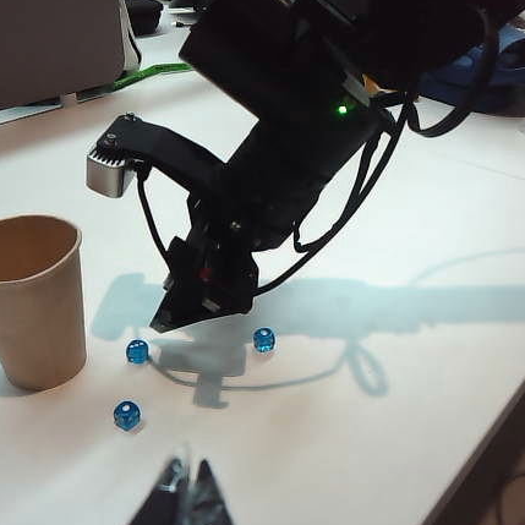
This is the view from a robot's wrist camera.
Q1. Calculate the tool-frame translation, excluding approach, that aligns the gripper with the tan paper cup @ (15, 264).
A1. Left 14.1 centimeters; down 10.0 centimeters

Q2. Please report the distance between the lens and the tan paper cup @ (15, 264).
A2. 36.3 centimeters

